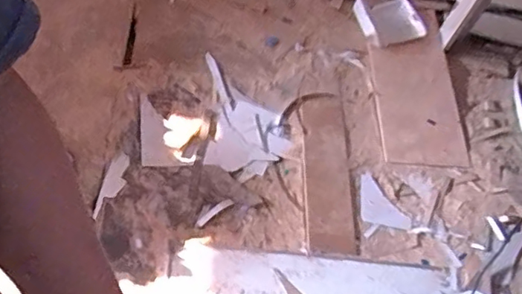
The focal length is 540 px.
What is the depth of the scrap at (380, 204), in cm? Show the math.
Edge pixels: (359, 176), (409, 230)
Real size ≈ 21.0 cm
Size in pixels = √((409 − 359)² + (230 − 176)²) = 74 px
Depth = focal length × real size ÷ size in pixels = 540 × 21.0 ÷ 74 = 153.2 cm
